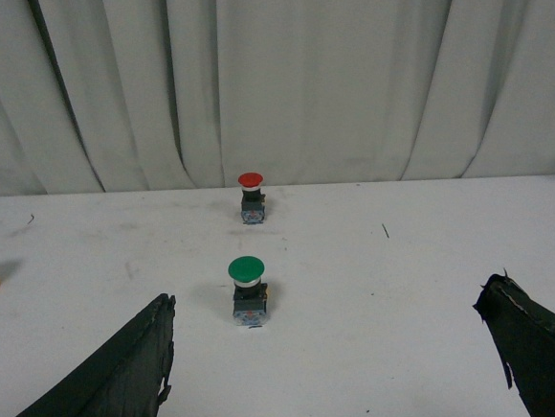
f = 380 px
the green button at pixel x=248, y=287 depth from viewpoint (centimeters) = 40
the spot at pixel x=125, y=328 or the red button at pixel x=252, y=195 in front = spot at pixel x=125, y=328
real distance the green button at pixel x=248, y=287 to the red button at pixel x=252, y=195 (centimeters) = 22
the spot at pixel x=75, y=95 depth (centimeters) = 60
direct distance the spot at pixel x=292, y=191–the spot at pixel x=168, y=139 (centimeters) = 23
